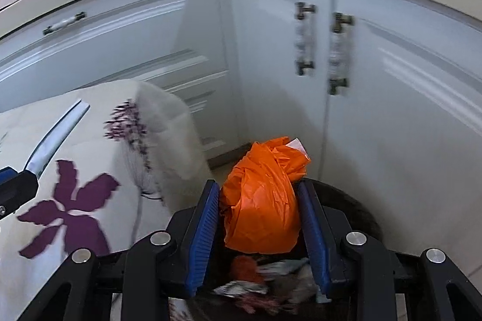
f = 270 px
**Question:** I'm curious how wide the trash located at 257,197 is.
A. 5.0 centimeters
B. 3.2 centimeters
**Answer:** B

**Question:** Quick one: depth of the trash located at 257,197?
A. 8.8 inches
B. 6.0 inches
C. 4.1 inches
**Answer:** C

